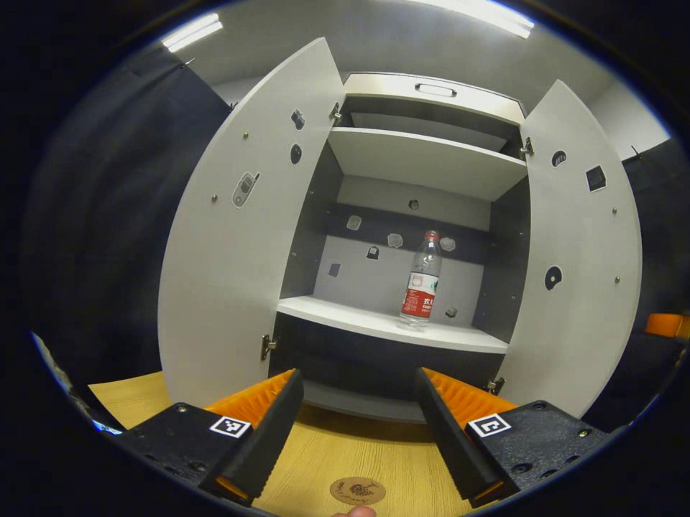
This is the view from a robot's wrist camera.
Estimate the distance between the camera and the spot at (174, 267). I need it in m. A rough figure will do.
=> 0.18 meters
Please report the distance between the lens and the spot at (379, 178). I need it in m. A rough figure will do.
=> 0.67 meters
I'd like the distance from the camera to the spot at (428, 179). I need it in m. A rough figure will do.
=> 0.60 meters
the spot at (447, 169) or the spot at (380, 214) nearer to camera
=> the spot at (447, 169)
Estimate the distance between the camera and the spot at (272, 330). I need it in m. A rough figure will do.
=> 0.40 meters
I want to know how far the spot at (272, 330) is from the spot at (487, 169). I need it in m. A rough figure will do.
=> 0.63 meters
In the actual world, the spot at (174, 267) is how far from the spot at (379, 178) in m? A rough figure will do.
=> 0.64 meters
